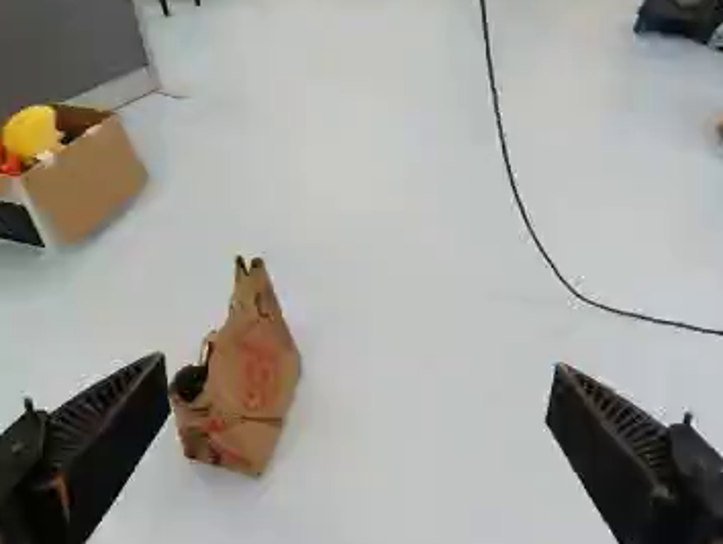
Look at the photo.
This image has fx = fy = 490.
### Please report the distance between the lens and the open cardboard box at (37,178). Reply in plain English.
I'd estimate 1.43 metres.

### farther from camera: the bag at (239,377) or the spot at pixel (670,475)? Reply in plain English.
The bag at (239,377) is the farther one.

### Which one is more distant from the lens: the spot at pixel (364,510) or the spot at pixel (417,248)? Reply in plain English.
It's the spot at pixel (417,248).

